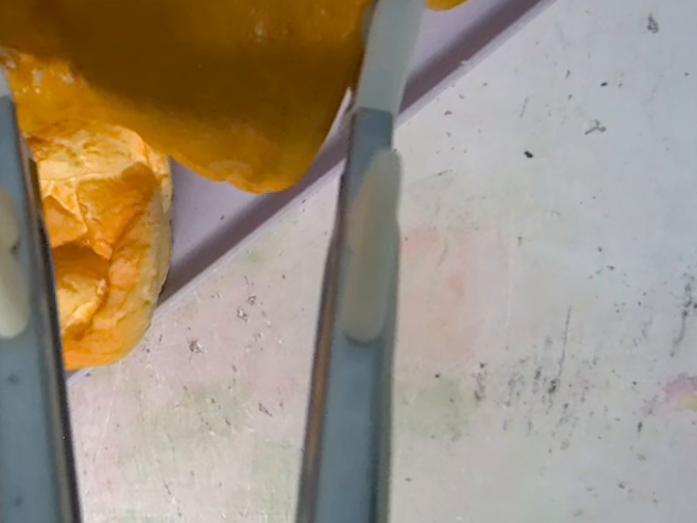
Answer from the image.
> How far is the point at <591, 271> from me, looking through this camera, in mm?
Roughly 249 mm from the viewpoint.
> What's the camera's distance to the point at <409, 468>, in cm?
The camera is 25.6 cm from the point at <409, 468>.
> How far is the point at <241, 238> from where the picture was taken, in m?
Looks like 0.232 m.
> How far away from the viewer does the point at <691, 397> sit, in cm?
Estimated at 25.8 cm.
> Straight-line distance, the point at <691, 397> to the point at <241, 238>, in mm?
Straight line: 149 mm.
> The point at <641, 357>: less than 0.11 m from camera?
No.
